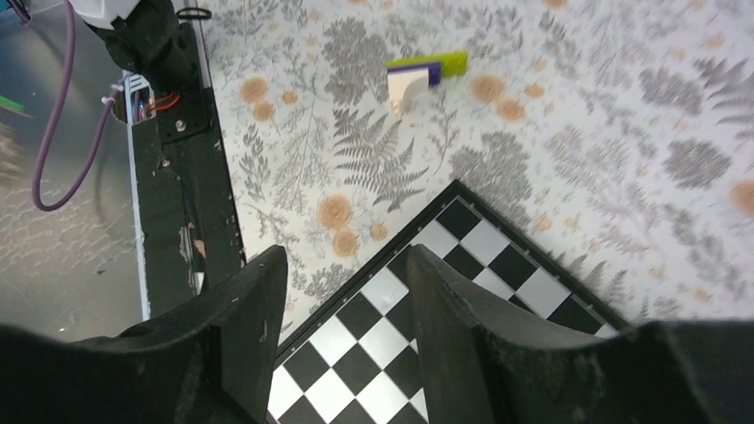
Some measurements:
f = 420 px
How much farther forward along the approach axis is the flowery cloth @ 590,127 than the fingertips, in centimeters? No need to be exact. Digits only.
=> 28
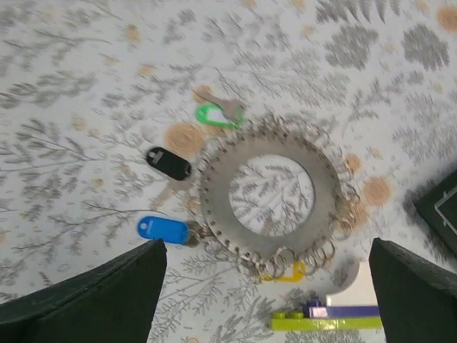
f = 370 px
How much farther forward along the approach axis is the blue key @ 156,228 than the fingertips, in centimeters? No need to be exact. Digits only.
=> 12
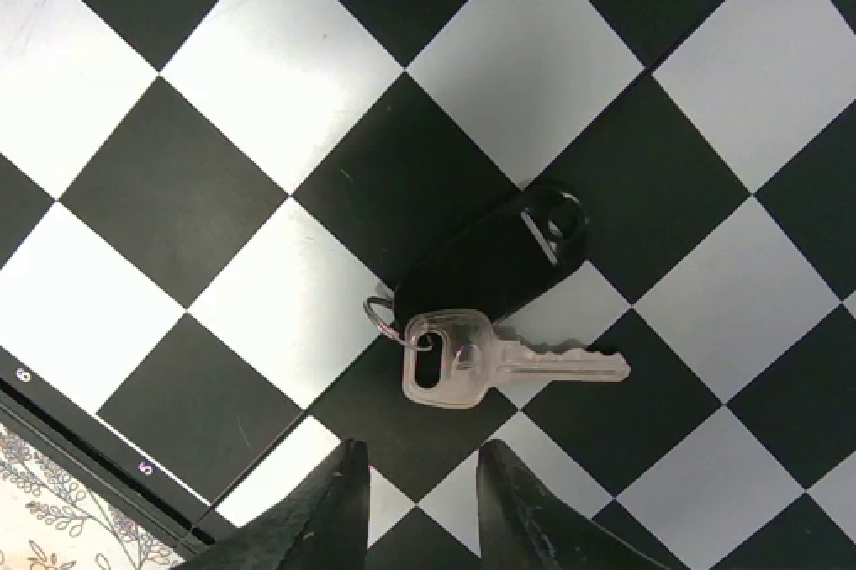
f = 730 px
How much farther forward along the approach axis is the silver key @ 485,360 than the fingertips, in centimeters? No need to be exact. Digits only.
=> 2
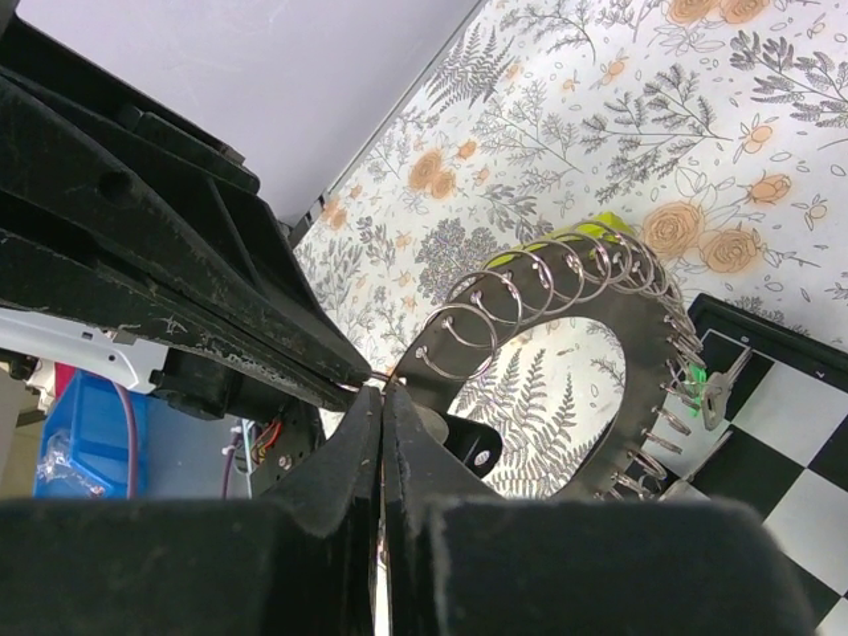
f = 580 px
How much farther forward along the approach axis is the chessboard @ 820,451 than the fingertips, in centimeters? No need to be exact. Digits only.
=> 3
